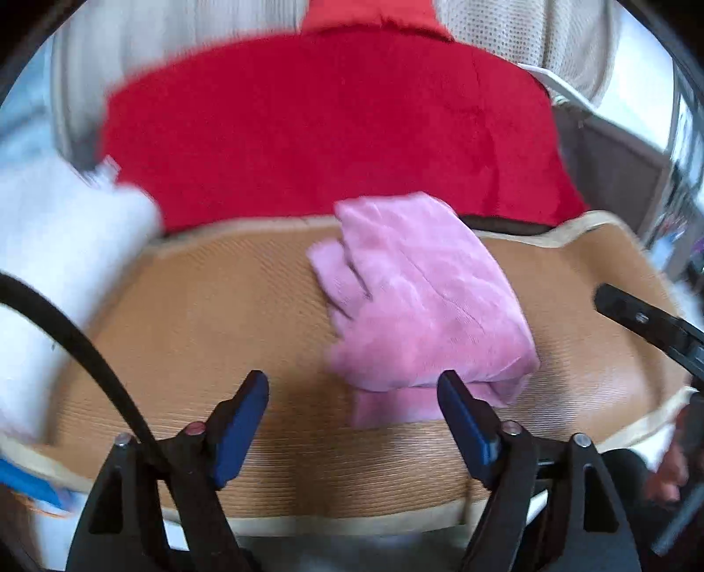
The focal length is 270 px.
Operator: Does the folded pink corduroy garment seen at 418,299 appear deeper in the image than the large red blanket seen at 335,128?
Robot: No.
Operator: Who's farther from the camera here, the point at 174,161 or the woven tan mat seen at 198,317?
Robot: point at 174,161
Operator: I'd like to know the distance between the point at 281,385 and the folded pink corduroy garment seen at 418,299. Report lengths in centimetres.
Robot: 16.4
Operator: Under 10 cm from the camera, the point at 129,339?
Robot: No.
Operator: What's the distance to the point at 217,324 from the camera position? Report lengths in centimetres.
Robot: 31.8
